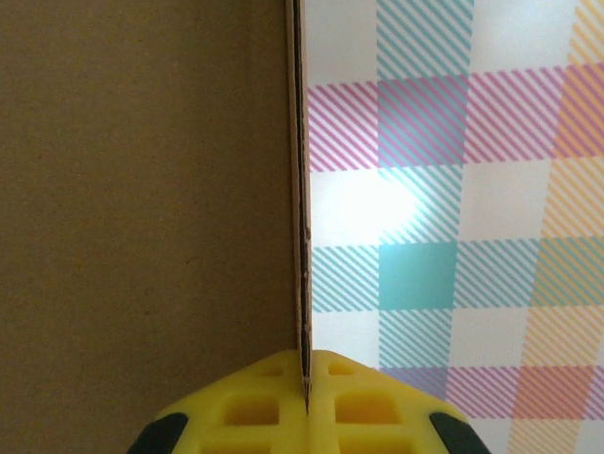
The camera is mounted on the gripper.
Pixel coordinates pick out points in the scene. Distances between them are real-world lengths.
What's the spatial distance between the point at (315, 93) and the point at (342, 168)?
Answer:
roughly 3.2 inches
is the point at (315, 93) closer than 6 inches to the camera
Answer yes or no.
Answer:
no
How far apart are the point at (252, 304) and the point at (147, 300) in real space, point to point?
Answer:
roughly 1.3 inches
Give the depth of the point at (252, 304) relative to the camera.
Answer:
roughly 4.5 inches
Give me the range from the camera to the point at (92, 290).
Answer:
roughly 4.7 inches
Pick the farther one: the point at (601, 182) or the point at (147, 300).
Answer:
the point at (601, 182)
need distance the point at (601, 182) to the point at (92, 290)
Answer:
roughly 18.5 inches
How far is the point at (504, 84) from me, looking through this camera?
Answer:
roughly 14.4 inches
